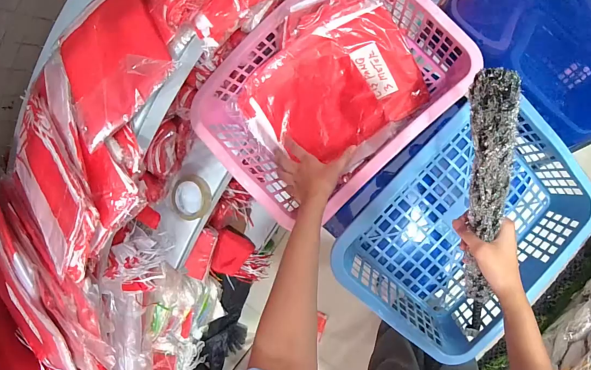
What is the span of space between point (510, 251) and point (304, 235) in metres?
0.257

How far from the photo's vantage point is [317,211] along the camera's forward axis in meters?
0.454

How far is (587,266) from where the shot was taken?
0.822 meters

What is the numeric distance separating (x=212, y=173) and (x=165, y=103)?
371 mm

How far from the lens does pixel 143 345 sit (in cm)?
88.4

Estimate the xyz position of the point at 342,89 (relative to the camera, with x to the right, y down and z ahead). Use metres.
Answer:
(0.075, -0.166, 0.564)

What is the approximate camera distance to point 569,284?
84.8 centimetres

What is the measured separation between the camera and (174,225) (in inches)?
29.37

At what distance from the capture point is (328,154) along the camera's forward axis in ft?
1.980

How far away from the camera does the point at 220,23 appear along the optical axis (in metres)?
0.294

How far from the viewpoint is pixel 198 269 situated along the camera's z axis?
91.2 centimetres

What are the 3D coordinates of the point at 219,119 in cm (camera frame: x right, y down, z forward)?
(-14.3, -12.1, 60.0)

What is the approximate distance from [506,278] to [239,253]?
2.803 feet

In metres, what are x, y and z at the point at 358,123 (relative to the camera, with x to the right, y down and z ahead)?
(0.103, -0.106, 0.563)

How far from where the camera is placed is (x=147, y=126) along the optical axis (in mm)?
350
